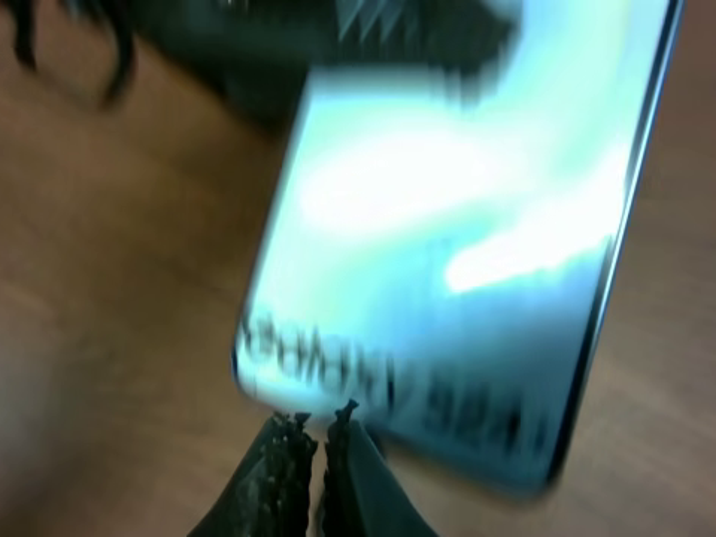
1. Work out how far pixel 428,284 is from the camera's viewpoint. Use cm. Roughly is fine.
10 cm
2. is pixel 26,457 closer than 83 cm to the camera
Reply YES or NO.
YES
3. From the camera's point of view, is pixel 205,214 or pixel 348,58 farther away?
pixel 205,214
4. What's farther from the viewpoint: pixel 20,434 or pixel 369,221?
pixel 20,434
